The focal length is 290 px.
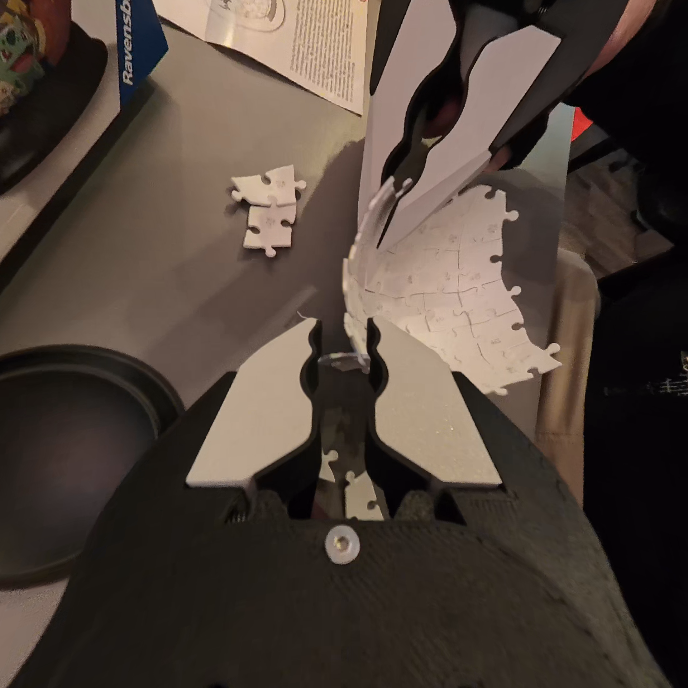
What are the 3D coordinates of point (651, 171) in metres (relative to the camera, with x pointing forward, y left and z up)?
(0.265, -0.282, 0.158)

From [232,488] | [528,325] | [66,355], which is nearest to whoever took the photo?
[232,488]

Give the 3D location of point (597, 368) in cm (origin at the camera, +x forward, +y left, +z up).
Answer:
(25.8, -22.7, -2.2)

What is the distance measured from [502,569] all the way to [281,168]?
0.20 metres

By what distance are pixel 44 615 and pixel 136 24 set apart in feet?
0.80

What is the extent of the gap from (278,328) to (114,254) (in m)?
0.08

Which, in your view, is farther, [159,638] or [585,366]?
[585,366]

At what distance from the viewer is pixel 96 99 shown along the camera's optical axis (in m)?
0.12

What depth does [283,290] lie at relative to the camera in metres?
0.17

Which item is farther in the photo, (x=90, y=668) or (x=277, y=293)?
(x=277, y=293)

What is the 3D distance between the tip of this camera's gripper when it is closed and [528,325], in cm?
19.1

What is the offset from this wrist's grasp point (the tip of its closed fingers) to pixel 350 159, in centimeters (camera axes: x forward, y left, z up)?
(5.7, -0.4, 11.7)

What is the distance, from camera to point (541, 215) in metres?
0.28

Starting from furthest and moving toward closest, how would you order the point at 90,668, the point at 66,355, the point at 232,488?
the point at 66,355, the point at 232,488, the point at 90,668

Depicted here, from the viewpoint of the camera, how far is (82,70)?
0.11 metres

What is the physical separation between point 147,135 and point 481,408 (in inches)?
7.86

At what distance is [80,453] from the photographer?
11.0 centimetres

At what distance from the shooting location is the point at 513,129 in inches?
4.74

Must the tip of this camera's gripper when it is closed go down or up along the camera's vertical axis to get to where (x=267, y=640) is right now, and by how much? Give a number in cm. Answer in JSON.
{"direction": "down", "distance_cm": 5.1}

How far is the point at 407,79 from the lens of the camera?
129mm

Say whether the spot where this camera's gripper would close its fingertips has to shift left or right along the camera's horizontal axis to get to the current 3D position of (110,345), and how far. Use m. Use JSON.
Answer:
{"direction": "left", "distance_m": 0.105}

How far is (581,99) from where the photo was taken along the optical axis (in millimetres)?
224

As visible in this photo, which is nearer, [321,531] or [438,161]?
[321,531]

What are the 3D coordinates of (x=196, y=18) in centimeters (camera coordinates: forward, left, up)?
(16.9, 8.6, 19.0)

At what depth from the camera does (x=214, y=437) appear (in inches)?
2.83

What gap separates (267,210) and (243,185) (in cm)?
1.7

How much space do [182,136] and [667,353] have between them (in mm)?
356
